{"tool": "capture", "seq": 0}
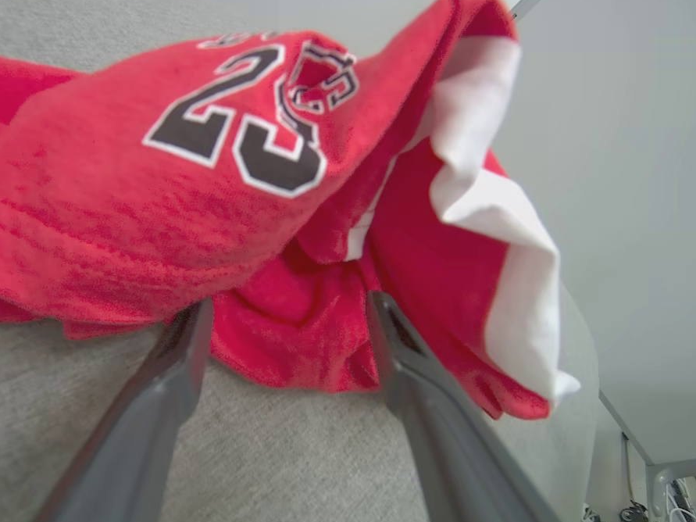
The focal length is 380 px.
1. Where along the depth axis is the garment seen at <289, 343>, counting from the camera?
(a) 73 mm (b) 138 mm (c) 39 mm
b
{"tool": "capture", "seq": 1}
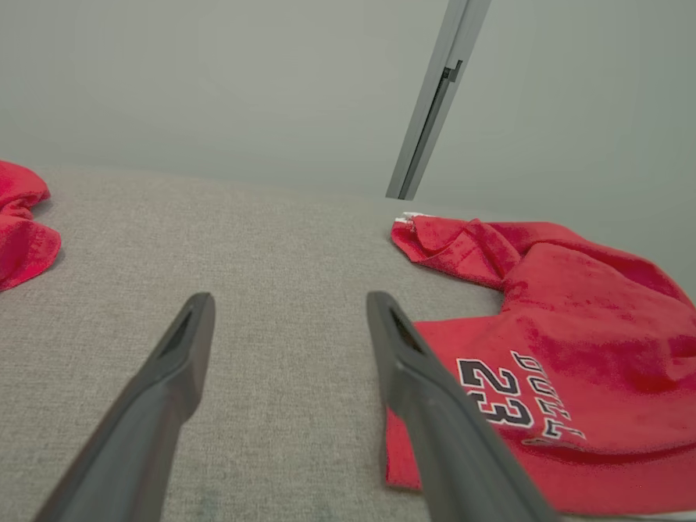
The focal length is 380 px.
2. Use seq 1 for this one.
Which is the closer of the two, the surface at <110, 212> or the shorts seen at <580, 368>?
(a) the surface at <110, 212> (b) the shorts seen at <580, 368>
b
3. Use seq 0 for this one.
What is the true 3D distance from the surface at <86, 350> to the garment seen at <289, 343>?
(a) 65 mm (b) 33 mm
a
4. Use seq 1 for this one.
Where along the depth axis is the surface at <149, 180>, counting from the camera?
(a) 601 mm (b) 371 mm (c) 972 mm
b
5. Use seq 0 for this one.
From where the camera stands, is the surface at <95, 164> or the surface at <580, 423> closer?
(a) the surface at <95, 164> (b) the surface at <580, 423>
a
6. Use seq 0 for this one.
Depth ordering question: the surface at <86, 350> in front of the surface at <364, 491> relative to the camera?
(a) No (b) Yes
b
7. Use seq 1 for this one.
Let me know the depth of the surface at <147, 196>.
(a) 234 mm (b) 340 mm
b
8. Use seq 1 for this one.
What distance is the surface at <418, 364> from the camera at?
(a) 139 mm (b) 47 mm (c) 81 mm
c
